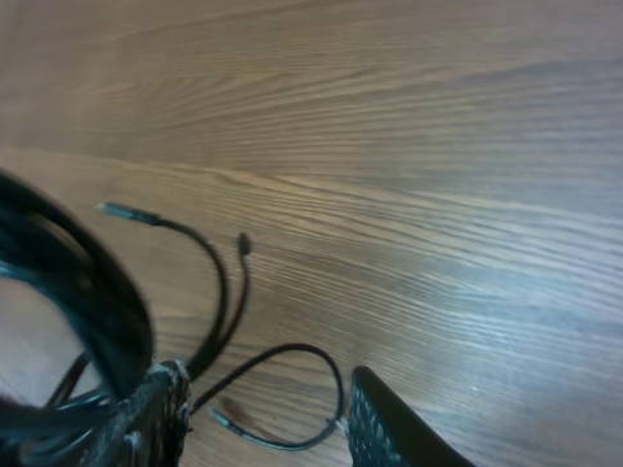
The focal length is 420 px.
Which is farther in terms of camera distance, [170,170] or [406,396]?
[170,170]

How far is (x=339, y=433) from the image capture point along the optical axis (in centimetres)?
34.6

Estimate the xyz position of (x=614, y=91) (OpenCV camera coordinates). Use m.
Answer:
(0.217, -0.103, 0.322)

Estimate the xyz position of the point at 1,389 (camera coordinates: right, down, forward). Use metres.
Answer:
(-0.441, 0.223, 0.560)

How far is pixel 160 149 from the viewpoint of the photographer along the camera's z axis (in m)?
0.532

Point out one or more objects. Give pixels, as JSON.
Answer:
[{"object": "coil", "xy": [4, 260]}]

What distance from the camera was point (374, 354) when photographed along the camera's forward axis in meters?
0.349

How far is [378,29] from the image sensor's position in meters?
0.427

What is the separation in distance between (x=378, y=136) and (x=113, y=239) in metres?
0.360

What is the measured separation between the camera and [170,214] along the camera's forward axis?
0.494 metres

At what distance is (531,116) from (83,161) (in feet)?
1.897

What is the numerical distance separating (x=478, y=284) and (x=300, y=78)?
0.278 metres

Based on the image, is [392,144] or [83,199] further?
[83,199]

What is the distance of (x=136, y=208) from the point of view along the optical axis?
524mm

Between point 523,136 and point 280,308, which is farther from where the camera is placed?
point 280,308

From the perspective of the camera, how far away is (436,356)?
0.329 meters

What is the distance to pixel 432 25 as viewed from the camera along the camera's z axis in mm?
400

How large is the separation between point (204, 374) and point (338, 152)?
258 millimetres
